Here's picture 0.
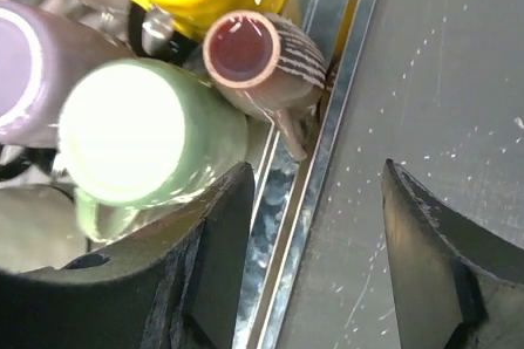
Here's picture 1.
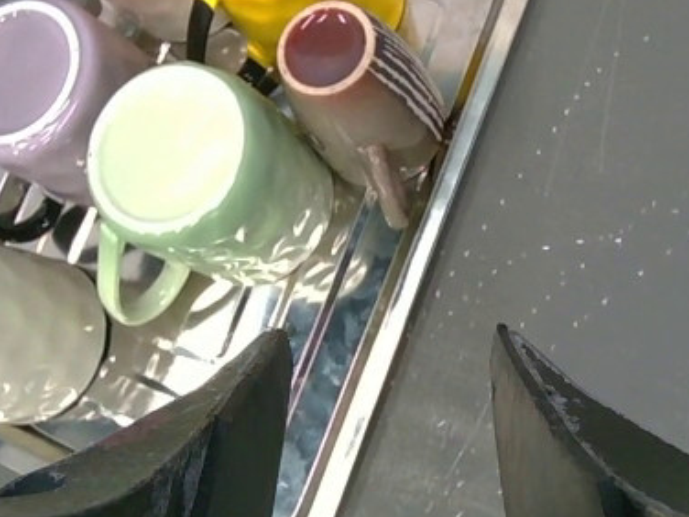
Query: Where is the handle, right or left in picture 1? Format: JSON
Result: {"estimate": "left"}
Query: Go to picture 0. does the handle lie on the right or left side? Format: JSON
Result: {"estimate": "left"}
